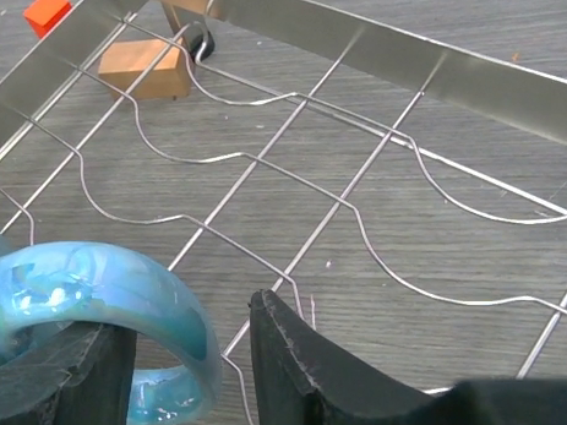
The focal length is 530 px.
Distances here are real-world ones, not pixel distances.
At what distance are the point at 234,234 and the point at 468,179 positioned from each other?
0.114 meters

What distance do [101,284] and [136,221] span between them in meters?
0.182

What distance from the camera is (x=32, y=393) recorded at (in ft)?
0.232

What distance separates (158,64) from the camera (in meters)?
0.301

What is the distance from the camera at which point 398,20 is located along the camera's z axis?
12.70 inches

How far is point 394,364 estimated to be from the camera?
8.96 inches

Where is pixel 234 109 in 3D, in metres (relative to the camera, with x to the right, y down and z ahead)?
(-0.029, -0.059, 0.307)

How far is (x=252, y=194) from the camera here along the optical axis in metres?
0.278

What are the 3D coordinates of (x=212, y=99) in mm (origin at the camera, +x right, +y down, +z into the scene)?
(-43, -66, 313)

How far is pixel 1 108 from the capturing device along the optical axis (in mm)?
242

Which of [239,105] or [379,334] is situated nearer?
[379,334]

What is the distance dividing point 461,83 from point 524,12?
12.1 centimetres

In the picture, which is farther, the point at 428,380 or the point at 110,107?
the point at 110,107

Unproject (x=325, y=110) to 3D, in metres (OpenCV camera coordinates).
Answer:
(0.021, -0.055, 0.296)

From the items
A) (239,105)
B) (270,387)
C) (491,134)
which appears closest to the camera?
(270,387)

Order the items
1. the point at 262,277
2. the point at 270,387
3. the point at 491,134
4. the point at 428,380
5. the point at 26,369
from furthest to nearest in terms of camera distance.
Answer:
the point at 491,134 → the point at 262,277 → the point at 428,380 → the point at 270,387 → the point at 26,369

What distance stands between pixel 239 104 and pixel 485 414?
28.6 cm

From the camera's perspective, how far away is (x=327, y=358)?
9.4 centimetres

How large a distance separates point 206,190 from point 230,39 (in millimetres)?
110

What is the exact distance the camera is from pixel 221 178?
0.285 meters

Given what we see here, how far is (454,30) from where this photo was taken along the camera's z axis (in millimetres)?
313

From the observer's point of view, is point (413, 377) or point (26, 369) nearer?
point (26, 369)

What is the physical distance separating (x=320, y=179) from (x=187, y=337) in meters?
0.172
